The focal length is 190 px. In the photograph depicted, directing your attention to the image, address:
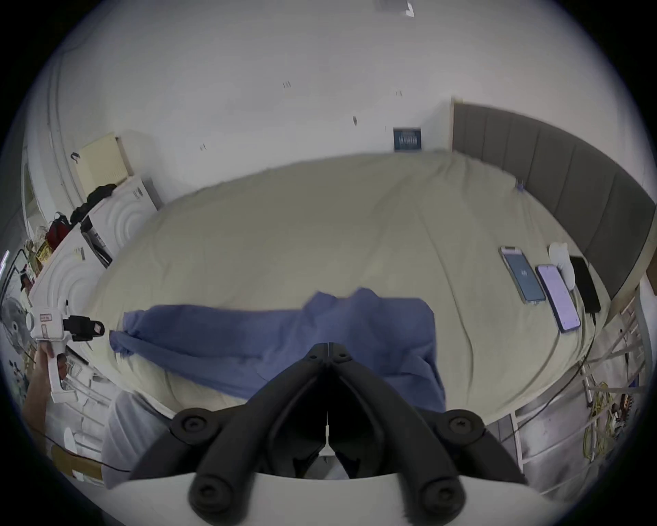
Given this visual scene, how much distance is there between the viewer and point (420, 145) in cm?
103.4

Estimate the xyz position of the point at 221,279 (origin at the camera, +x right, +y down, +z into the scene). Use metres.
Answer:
(-0.245, 0.038, 0.401)

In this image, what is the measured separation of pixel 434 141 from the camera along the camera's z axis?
3.290ft

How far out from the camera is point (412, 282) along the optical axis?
325 mm

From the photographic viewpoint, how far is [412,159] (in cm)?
80.6

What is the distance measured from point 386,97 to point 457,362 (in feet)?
4.238

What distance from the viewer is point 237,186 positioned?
934mm

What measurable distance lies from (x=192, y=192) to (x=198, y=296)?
1.109m

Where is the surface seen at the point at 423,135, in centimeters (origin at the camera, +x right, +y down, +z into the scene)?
(61.6, -82.6, 98.4)

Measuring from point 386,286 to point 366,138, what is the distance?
1.060 m

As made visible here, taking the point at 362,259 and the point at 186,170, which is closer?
the point at 362,259

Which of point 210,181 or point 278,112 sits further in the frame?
point 210,181

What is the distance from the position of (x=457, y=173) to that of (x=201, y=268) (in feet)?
3.037

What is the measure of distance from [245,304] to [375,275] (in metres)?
0.251

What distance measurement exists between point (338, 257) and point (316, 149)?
927 mm

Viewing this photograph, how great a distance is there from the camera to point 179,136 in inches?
31.66

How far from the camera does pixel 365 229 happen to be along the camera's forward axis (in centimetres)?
44.9

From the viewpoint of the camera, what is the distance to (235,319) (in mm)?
306

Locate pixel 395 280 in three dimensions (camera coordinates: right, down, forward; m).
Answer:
(0.119, 0.031, 0.334)

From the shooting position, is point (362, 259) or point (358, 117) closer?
point (362, 259)

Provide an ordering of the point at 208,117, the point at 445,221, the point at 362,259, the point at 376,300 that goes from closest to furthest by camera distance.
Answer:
the point at 376,300
the point at 362,259
the point at 445,221
the point at 208,117

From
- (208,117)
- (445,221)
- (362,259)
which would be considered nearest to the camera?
(362,259)

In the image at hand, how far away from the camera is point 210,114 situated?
776 mm
